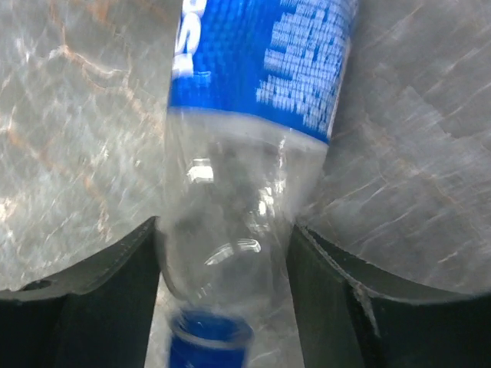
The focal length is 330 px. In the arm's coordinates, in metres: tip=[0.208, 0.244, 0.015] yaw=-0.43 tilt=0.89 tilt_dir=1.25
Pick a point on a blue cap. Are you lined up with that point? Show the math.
Blue cap: at (211, 336)
Going straight down, the gripper lands at: (223, 222)
Error right in the picture ≈ 0.002 m
Error up in the picture ≈ -0.035 m
Picture right, in the arm's axes = (cos(yaw), sin(yaw)) = (cos(-0.43), sin(-0.43)) = (0.909, -0.417)
Picture up, in the arm's axes = (-sin(yaw), cos(yaw)) = (0.417, 0.909)
Move = error right × picture right + error up × picture up = 0.002 × (0.909, -0.417) + (-0.035) × (0.417, 0.909) = (-0.013, -0.033) m
New position = tip + move = (0.208, 0.244) + (-0.013, -0.033) = (0.195, 0.211) m
Length of the move = √((-0.013)² + (-0.033)²) = 0.035 m
Lined up (within 0.02 m)? 0.035 ≥ 0.02, so no
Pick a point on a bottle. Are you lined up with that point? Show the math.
Bottle: at (258, 61)
Going straight down, the gripper lands at: (223, 222)
Error right in the picture ≈ 0.018 m
Error up in the picture ≈ 0.054 m
Picture right, in the arm's axes = (cos(yaw), sin(yaw)) = (cos(-0.43), sin(-0.43)) = (0.909, -0.417)
Picture up, in the arm's axes = (-sin(yaw), cos(yaw)) = (0.417, 0.909)
Move = error right × picture right + error up × picture up = 0.018 × (0.909, -0.417) + 0.054 × (0.417, 0.909) = (0.039, 0.042) m
New position = tip + move = (0.208, 0.244) + (0.039, 0.042) = (0.247, 0.286) m
Length of the move = √(0.039² + 0.042²) = 0.057 m
Lined up (within 0.02 m)? 0.057 ≥ 0.02, so no
